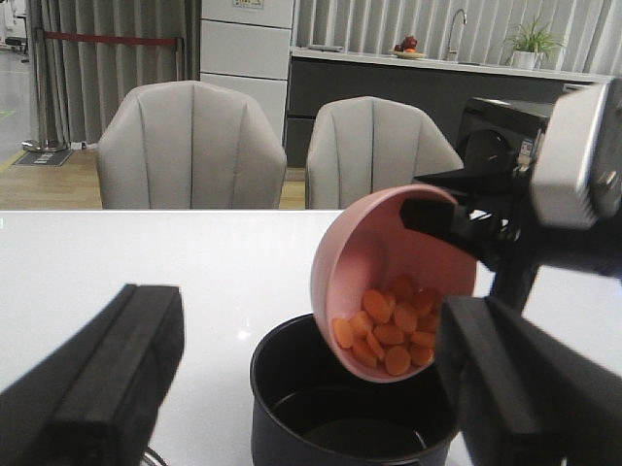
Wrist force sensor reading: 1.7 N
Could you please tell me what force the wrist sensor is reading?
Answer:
The wrist force sensor is reading 1.7 N.
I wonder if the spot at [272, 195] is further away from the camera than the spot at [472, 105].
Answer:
Nope
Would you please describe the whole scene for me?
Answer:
A black robotic gripper is holding a pink cup of orange slices, tilted over a black container on a white table. Behind the table are two light-coloured chairs, and further back there is a dark counter with a plant and a tap.
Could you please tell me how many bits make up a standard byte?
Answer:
Eight bits
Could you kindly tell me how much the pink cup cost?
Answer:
I can't tell from the photo.
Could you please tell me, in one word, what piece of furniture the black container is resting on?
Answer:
Table
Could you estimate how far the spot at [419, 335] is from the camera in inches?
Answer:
13.2 inches
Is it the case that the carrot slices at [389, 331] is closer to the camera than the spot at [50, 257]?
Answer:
Yep
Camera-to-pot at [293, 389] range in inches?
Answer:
18.2 inches
